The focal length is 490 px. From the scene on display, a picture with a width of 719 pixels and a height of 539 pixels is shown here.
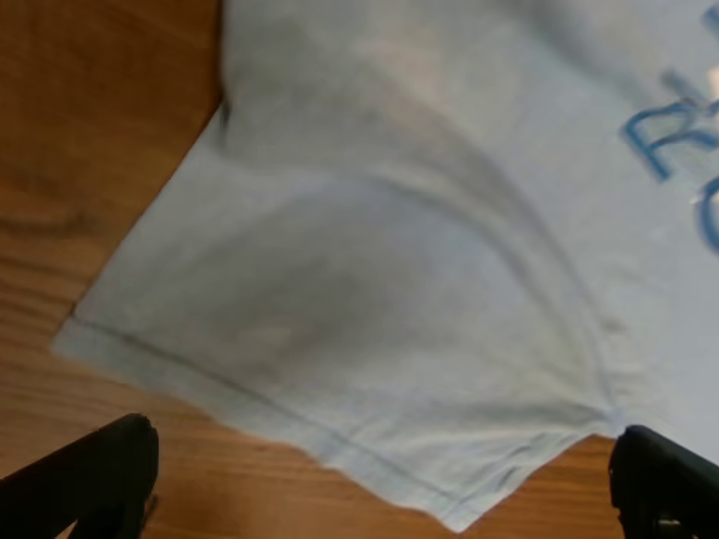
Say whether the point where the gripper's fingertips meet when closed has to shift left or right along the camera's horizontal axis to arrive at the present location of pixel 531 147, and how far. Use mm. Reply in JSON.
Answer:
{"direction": "right", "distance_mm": 56}

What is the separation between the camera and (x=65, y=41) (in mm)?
140

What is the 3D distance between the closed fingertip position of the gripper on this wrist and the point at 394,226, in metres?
0.09

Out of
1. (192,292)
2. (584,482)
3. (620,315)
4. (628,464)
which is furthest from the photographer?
(584,482)

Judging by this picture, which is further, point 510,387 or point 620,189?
point 510,387

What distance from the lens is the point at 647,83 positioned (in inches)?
6.55

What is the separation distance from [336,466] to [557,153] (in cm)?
15.6

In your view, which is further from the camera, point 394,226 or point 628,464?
point 394,226

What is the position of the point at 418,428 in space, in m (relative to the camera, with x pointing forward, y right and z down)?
(0.208, 0.026, 0.069)

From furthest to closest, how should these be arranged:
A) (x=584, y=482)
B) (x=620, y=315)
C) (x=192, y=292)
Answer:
(x=584, y=482)
(x=620, y=315)
(x=192, y=292)

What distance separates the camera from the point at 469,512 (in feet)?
0.77

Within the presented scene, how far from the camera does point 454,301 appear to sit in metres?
0.19

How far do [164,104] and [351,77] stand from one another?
0.188 feet

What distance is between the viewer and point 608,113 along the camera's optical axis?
0.17m

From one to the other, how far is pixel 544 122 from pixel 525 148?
11 millimetres

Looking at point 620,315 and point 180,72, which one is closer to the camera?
point 180,72

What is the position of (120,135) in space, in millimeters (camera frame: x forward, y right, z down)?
(151, -72, -40)

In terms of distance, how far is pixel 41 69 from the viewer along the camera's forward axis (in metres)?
0.14

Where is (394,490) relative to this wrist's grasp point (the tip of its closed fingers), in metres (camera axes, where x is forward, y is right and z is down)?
(0.125, 0.011, 0.067)

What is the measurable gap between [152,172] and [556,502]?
23.9cm

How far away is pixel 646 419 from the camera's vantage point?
0.750 ft

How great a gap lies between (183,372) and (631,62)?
194 millimetres

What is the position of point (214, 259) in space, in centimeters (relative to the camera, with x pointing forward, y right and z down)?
(16.9, -4.9, -0.3)

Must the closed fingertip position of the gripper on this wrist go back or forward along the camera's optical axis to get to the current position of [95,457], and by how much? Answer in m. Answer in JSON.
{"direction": "back", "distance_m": 0.017}

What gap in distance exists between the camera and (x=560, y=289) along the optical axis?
19.4 cm

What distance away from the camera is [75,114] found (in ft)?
0.48
